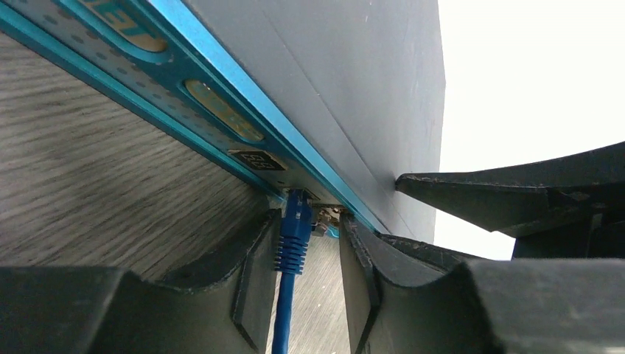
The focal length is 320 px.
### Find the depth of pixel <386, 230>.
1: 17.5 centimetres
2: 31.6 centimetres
1

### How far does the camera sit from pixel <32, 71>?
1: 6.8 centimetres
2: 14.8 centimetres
1

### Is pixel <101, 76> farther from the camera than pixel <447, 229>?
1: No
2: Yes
1

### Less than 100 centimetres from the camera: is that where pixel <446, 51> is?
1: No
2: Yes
2

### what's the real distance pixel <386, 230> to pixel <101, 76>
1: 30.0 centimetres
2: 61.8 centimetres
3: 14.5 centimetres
3

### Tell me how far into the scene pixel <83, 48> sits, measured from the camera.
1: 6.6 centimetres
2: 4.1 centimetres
1

